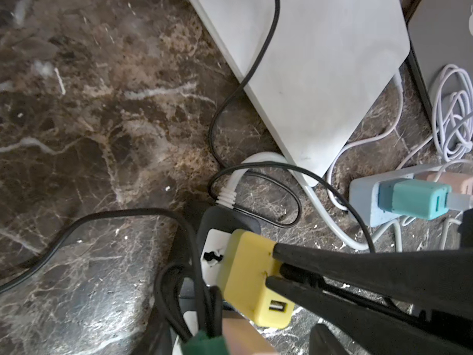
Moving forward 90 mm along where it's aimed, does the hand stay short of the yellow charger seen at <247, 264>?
nope
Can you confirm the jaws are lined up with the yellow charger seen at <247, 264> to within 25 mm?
yep
